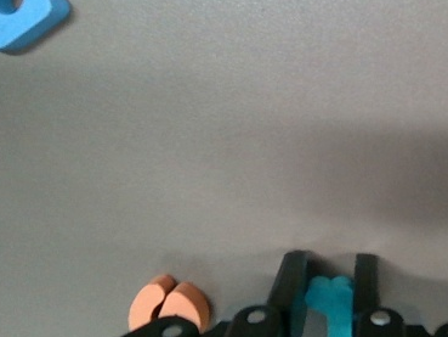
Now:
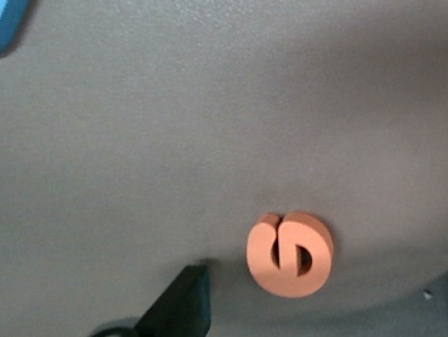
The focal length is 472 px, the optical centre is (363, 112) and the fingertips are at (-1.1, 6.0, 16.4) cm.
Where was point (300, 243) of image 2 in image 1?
[179, 314]
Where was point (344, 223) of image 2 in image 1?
[223, 305]
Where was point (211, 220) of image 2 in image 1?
[117, 261]
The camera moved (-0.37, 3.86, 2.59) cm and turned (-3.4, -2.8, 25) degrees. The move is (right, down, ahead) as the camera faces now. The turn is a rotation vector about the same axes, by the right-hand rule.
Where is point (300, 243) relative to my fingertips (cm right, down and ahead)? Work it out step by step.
In image 1: (179, 314)
Lens distortion: small
With the camera's turn undone = (179, 314) rotated by (3.4, 2.8, -25) degrees = (301, 331)
Parallax in y = 331 - 243 = 88 px
Pixels from centre = 331 - 112 = 219 px
Depth = (focal length * move down - pixels from centre * move ahead) / parallax = (472 * 3.86 - 219 * 2.59) / 88 = (1821.92 - 567.21) / 88 = 1254.71 / 88 = 14.3 cm
Right of the camera = (x - centre x) * depth / focal length = (300 - 363) * 14.3 / 472 = -1.9 cm
Down from the camera = (y - centre y) * depth / focal length = (243 - 112) * 14.3 / 472 = 4.0 cm
From the fingertips = (right, down, depth) - fingertips = (-1.9, 4.0, 14.3) - (-1.1, 6.0, 16.4) = (-0.8, -2.0, -2.1) cm
Would closing now pinch that exact spot? no
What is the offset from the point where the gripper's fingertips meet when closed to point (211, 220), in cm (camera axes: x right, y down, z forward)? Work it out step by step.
In image 1: (117, 261)
Lens distortion: small
With the camera's turn undone = (117, 261) rotated by (3.4, 2.8, -25) degrees = (226, 310)
Parallax in y = 310 - 220 = 90 px
Pixels from centre = 310 - 112 = 198 px
Depth = (focal length * move down - pixels from centre * move ahead) / parallax = (472 * 3.86 - 198 * 2.59) / 90 = (1821.92 - 512.82) / 90 = 1309.1 / 90 = 14.5 cm
Right of the camera = (x - centre x) * depth / focal length = (211 - 363) * 14.5 / 472 = -4.7 cm
Down from the camera = (y - centre y) * depth / focal length = (220 - 112) * 14.5 / 472 = 3.3 cm
From the fingertips = (right, down, depth) - fingertips = (-4.7, 3.3, 14.5) - (-1.1, 6.0, 16.4) = (-3.6, -2.7, -1.9) cm
Would closing now pinch that exact spot? no
